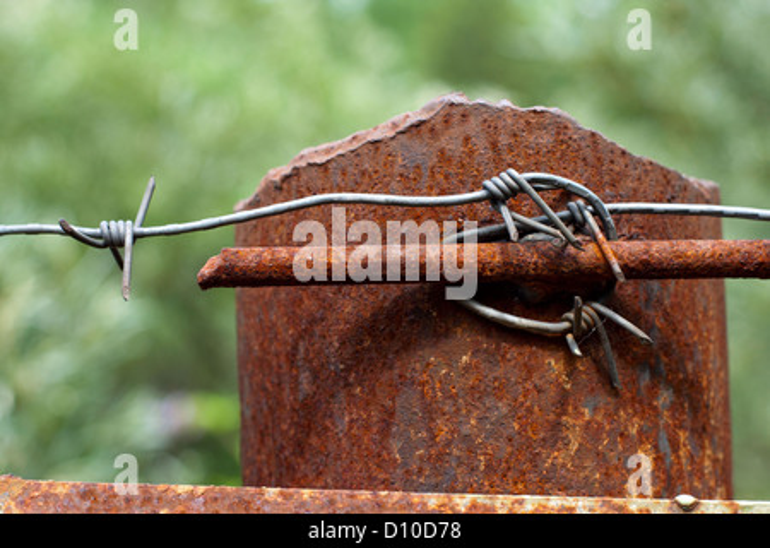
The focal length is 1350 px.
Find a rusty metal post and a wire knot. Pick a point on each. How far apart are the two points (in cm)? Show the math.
Rusty metal post: at (462, 363), depth ~ 28.9 cm
Wire knot: at (117, 237), depth ~ 29.2 cm
Difference in the image plane ~ 7.9 cm
Depth difference = 29.2 - 28.9 = 0.3 cm
Straight-line distance = sqrt(difference in the image plane**2 + depth difference**2) = sqrt(7.9**2 + 0.3**2) = 7.9 cm
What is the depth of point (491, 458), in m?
0.29
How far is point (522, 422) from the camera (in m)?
0.29
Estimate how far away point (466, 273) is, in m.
0.28
